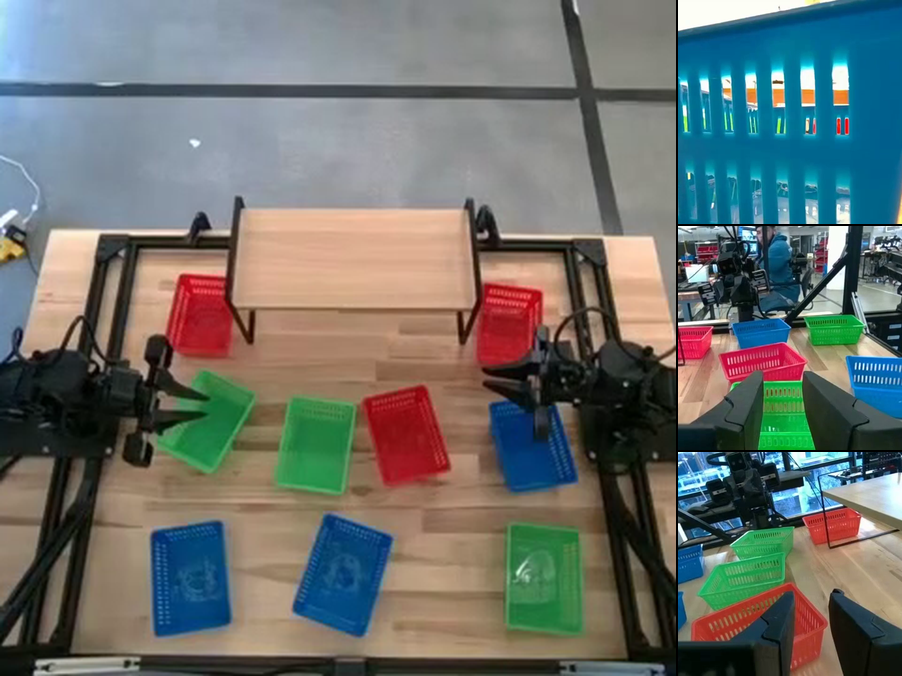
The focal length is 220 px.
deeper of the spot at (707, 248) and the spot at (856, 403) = the spot at (707, 248)
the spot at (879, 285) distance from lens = 13.4ft
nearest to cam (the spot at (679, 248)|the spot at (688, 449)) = the spot at (688, 449)
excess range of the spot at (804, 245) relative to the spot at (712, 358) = 10.9ft
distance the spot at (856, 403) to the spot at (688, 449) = 0.2ft
